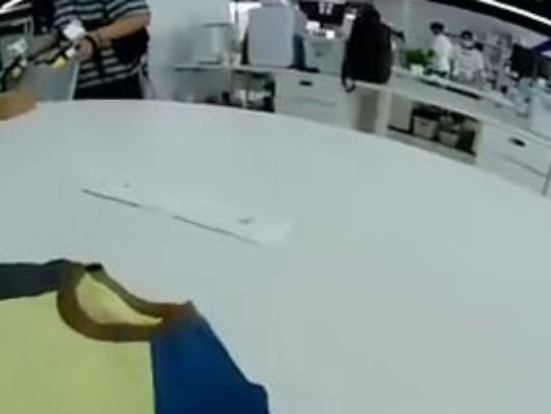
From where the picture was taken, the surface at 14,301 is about 30 cm away.
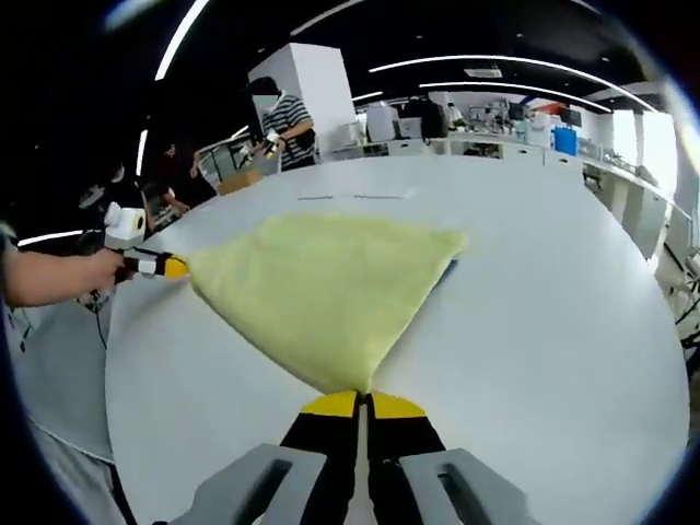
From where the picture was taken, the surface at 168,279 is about 34 cm away.
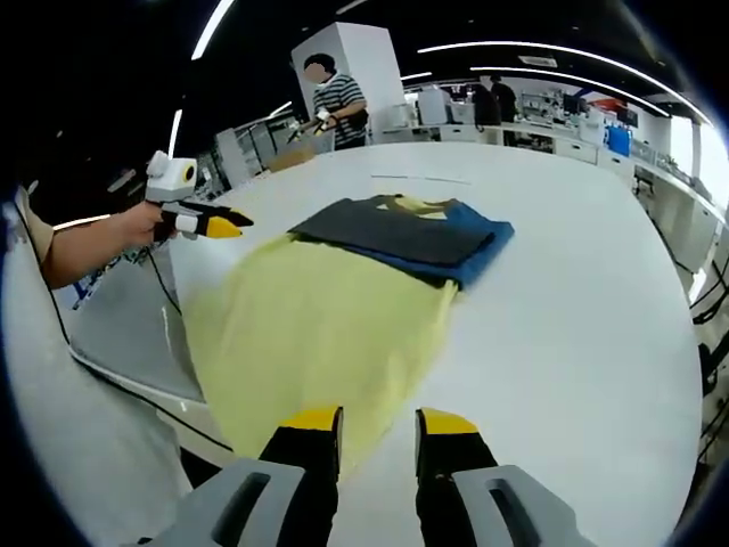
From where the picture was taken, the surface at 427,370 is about 17 cm away.
